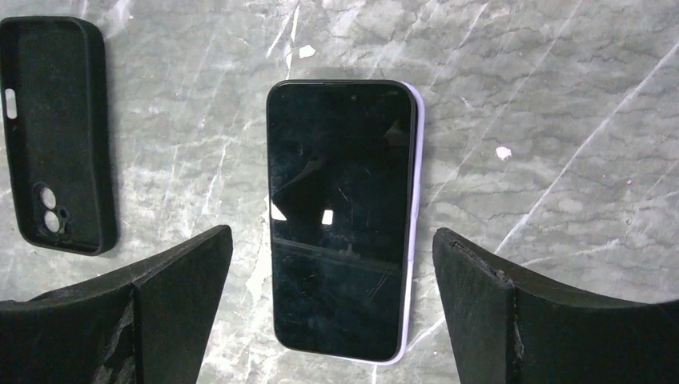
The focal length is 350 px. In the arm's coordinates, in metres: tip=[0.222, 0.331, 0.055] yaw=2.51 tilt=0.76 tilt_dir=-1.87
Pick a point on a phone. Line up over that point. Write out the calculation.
Phone: pixel (345, 124)
Spot straight below the gripper: (351, 218)
Error right in the image ≈ -0.003 m
Error up in the image ≈ 0.047 m
Image right, in the arm's axes = (cos(yaw), sin(yaw)) = (cos(2.51), sin(2.51)) = (-0.807, 0.590)
Image up, in the arm's axes = (-sin(yaw), cos(yaw)) = (-0.590, -0.807)
Move = error right × image right + error up × image up = -0.003 × (-0.807, 0.590) + 0.047 × (-0.590, -0.807) = (-0.025, -0.040) m
Target = tip + move = (0.222, 0.331) + (-0.025, -0.040) = (0.197, 0.291) m
Distance to move = √((-0.025)² + (-0.040)²) = 0.047 m
Lined up before moving (within 0.02 m)? 0.047 ≥ 0.02, so no
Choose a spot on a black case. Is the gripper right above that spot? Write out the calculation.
Black case: pixel (53, 54)
Spot straight below the gripper: (351, 218)
Error right in the image ≈ -0.200 m
Error up in the image ≈ 0.093 m
Image right, in the arm's axes = (cos(yaw), sin(yaw)) = (cos(2.51), sin(2.51)) = (-0.807, 0.590)
Image up, in the arm's axes = (-sin(yaw), cos(yaw)) = (-0.590, -0.807)
Move = error right × image right + error up × image up = -0.200 × (-0.807, 0.590) + 0.093 × (-0.590, -0.807) = (0.107, -0.193) m
Target = tip + move = (0.222, 0.331) + (0.107, -0.193) = (0.329, 0.138) m
Distance to move = √(0.107² + (-0.193)²) = 0.221 m
Lined up (within 0.02 m)? 0.221 ≥ 0.02, so no
